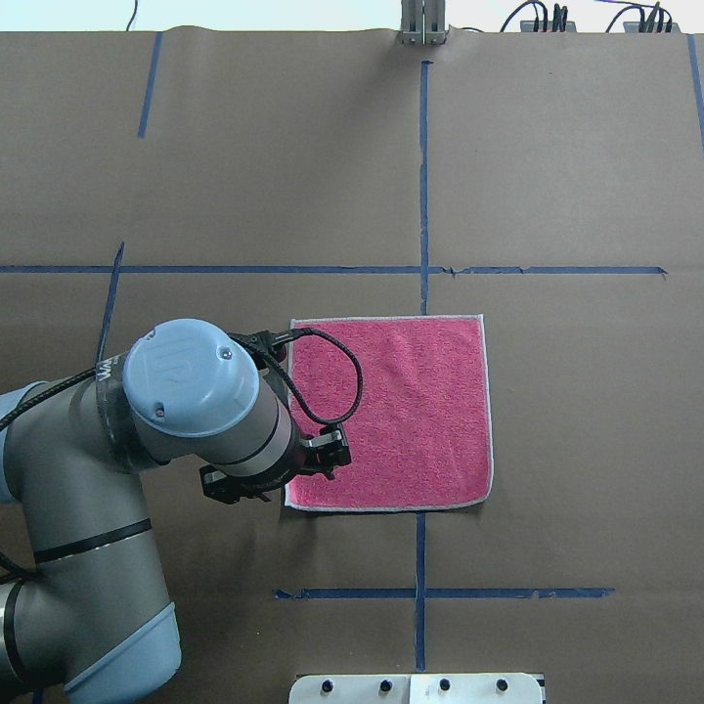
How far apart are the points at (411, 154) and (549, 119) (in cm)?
20.7
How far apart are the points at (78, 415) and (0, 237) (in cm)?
60.0
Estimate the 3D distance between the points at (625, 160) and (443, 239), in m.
0.29
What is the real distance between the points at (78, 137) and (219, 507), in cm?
58.0
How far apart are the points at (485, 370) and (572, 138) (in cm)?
37.5
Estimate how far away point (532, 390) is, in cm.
84.3
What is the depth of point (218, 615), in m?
0.74
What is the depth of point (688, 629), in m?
0.74
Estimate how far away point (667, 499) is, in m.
0.80
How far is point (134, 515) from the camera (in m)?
0.47
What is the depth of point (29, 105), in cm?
98.3
